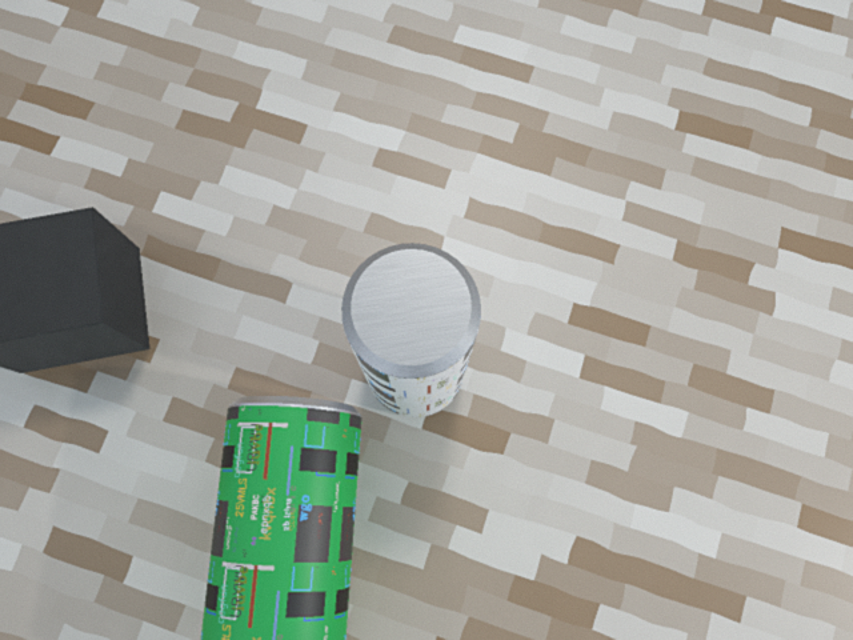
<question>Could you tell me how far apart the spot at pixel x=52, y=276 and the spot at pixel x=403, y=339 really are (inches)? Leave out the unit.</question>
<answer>7.6</answer>
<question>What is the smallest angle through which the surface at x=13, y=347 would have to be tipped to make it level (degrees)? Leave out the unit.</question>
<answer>89</answer>
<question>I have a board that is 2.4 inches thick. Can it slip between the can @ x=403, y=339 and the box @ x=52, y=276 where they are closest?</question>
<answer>Yes</answer>
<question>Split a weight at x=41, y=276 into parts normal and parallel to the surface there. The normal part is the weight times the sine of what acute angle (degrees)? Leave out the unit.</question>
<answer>90</answer>
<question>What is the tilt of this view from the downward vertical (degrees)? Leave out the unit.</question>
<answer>14</answer>
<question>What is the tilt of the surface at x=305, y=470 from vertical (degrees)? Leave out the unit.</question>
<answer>68</answer>
